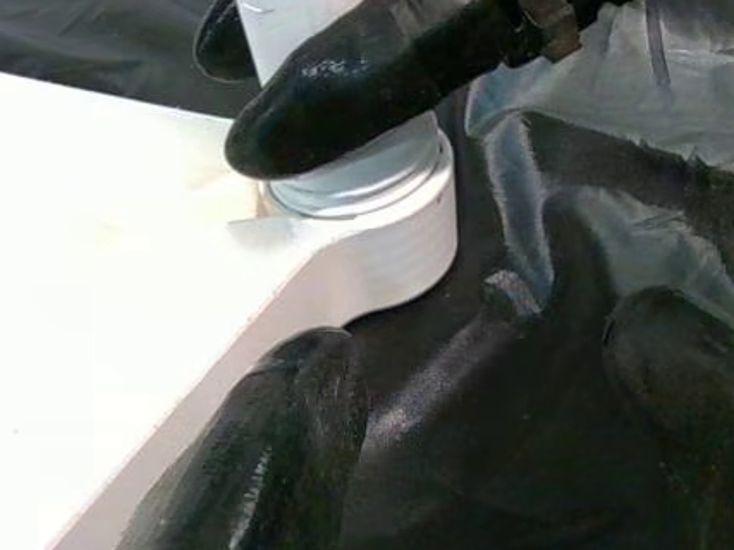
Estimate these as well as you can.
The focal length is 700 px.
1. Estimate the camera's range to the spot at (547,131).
24.0 cm.
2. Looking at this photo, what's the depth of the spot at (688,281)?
18.6 cm.
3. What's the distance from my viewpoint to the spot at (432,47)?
13.6 cm.
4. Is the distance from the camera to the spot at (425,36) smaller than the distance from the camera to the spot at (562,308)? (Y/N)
Y.
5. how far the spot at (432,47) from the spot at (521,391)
8.8 cm.
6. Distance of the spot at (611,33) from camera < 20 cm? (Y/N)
N.
